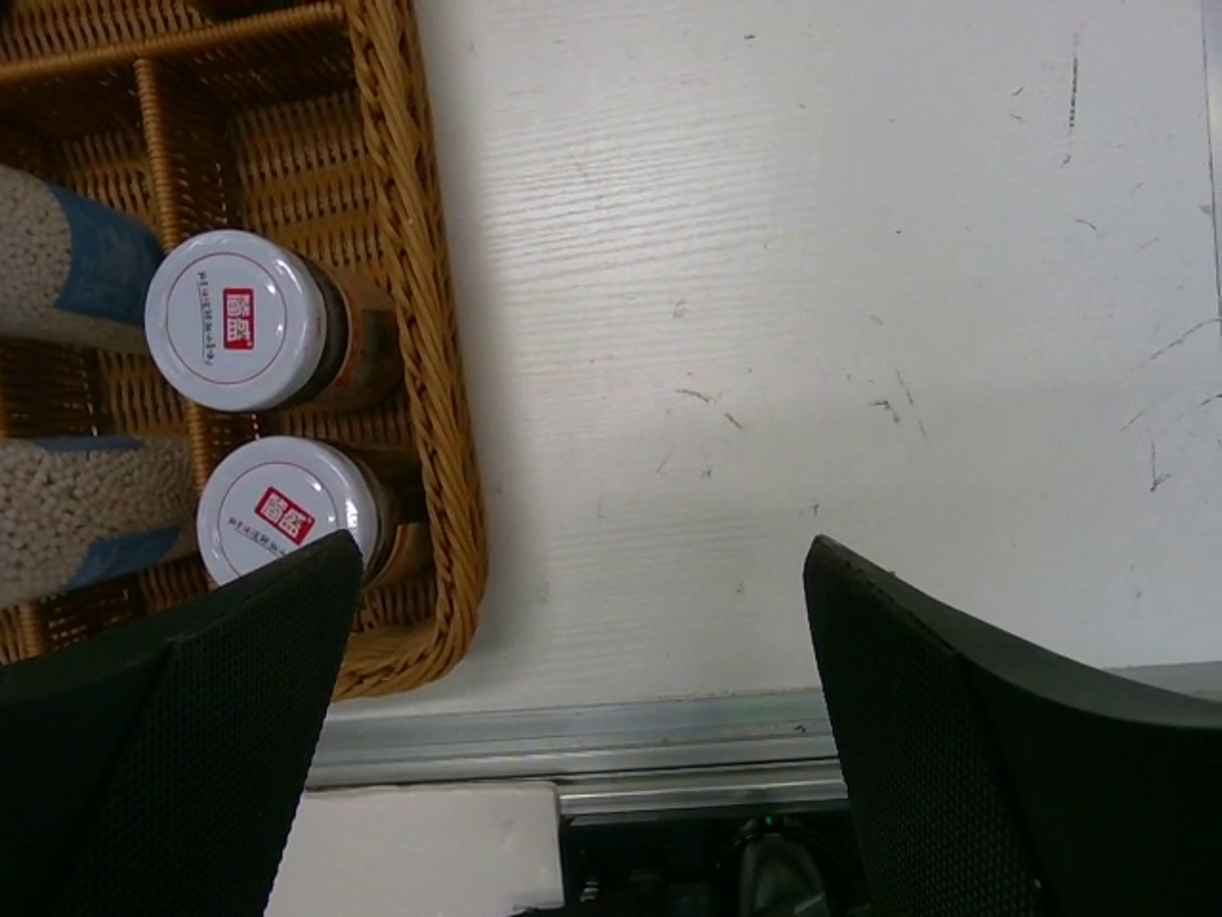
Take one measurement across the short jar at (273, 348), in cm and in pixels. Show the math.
Physical span: about 5.6 cm
Edges: (270, 241), (275, 407)
Span in pixels = sqrt((275 - 270)^2 + (407 - 241)^2) = 166 px
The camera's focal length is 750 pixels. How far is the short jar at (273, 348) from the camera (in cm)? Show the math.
Distance = focal length * physical span / span in pixels = 750 * 5.6 / 166 = 25.3 cm
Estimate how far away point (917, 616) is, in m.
0.101
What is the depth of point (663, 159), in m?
0.338
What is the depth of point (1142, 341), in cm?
32.5
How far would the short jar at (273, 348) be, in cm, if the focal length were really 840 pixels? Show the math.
Distance = focal length * physical span / span in pixels = 840 * 5.6 / 166 = 28.3 cm
